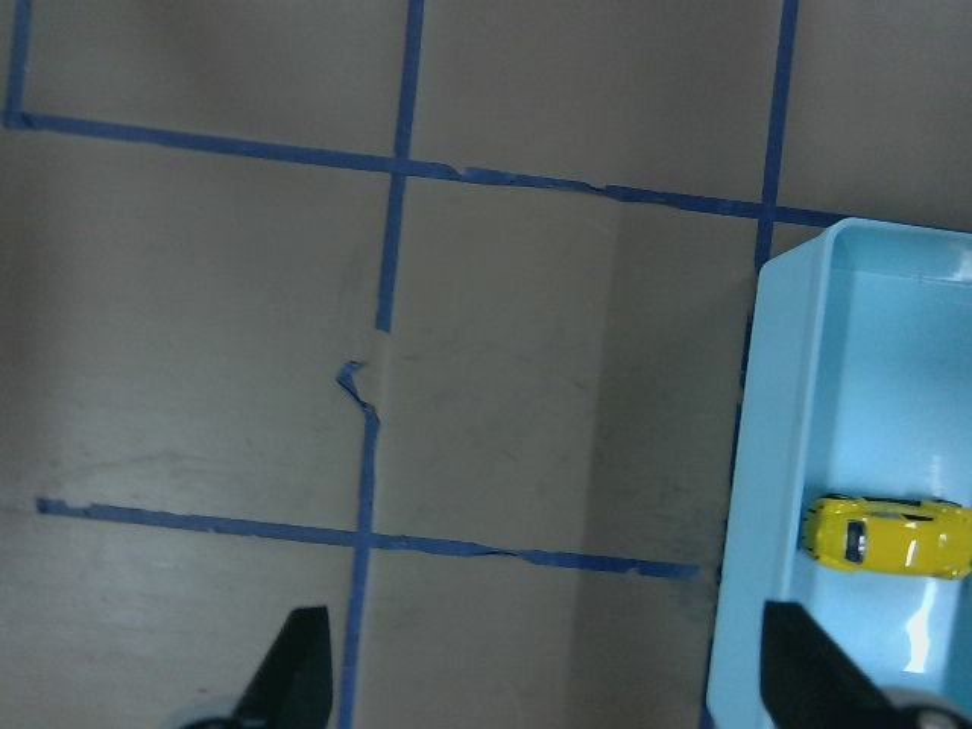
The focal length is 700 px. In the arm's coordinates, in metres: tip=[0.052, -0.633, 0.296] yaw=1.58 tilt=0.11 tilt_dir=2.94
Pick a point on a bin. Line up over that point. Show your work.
Bin: pixel (744, 503)
Going straight down, the gripper lands at: (499, 461)
Offset right in the picture ~ 0.151 m
Offset up in the picture ~ -0.025 m
Picture right, in the arm's axes = (cos(yaw), sin(yaw)) = (cos(1.58), sin(1.58)) = (-0.009, 1.000)
Picture up, in the arm's axes = (-sin(yaw), cos(yaw)) = (-1.000, -0.009)
Move = offset right * picture right + offset up * picture up = 0.151 * (-0.009, 1.000) + (-0.025) * (-1.000, -0.009) = (0.024, 0.151) m
New position = tip + move = (0.052, -0.633) + (0.024, 0.151) = (0.076, -0.482) m
Distance to move = sqrt(0.024**2 + 0.151**2) = 0.153 m
Already lined up (within 0.02 m)? 0.153 >= 0.02, so no
